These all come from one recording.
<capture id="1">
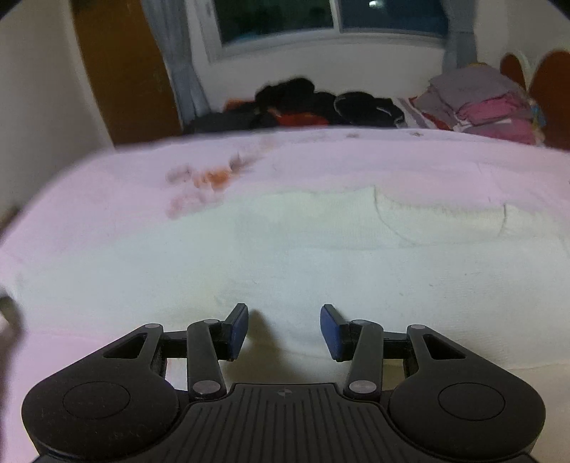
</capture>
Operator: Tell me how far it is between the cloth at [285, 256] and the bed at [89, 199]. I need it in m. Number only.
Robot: 0.376
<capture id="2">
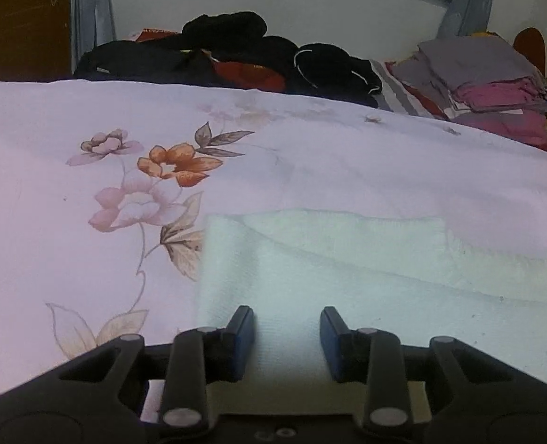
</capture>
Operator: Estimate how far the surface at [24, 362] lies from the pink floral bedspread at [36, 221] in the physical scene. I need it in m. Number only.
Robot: 0.098
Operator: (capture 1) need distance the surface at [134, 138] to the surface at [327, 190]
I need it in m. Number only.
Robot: 2.356
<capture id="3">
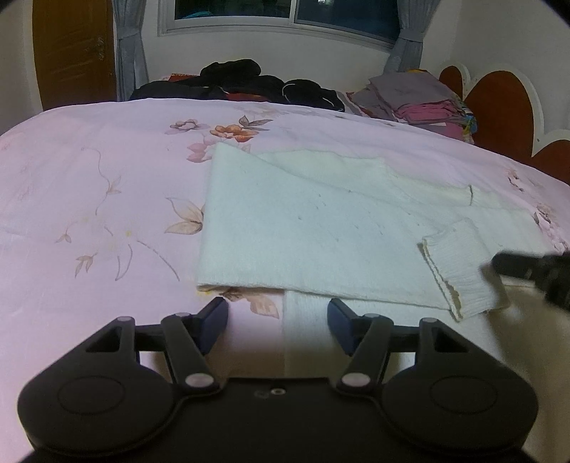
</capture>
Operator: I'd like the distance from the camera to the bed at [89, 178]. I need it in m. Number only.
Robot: 0.223
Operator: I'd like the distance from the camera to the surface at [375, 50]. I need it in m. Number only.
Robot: 1.427
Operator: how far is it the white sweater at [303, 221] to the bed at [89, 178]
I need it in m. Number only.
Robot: 0.227
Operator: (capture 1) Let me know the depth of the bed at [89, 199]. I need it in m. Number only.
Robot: 0.358
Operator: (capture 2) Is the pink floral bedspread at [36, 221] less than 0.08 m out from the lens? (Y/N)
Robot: N
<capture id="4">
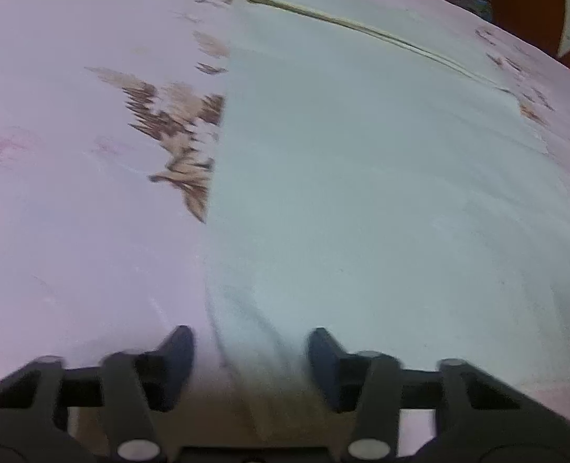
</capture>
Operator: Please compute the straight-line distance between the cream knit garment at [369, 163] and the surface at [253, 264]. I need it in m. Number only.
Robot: 0.112
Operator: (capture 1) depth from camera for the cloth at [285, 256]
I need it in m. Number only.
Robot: 0.205
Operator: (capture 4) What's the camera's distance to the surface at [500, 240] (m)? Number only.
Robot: 0.238
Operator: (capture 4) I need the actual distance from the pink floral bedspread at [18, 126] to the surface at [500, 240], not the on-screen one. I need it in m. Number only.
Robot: 0.305
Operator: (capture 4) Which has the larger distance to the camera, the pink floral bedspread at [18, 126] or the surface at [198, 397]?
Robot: pink floral bedspread at [18, 126]
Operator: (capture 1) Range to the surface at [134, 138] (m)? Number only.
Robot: 1.950
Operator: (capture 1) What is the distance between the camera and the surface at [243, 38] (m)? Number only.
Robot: 1.389
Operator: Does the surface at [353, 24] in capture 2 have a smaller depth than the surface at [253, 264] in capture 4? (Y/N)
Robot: N
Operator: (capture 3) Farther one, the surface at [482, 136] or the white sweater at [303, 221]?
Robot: surface at [482, 136]
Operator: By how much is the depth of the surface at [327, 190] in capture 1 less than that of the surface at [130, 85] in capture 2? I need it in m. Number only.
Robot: 0.090
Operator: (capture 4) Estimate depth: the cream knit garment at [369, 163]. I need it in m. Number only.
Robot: 0.238
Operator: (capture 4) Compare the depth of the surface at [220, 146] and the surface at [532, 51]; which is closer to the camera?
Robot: surface at [220, 146]
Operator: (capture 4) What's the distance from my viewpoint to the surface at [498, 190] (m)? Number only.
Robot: 0.277
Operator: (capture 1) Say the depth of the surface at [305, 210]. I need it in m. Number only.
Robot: 0.242
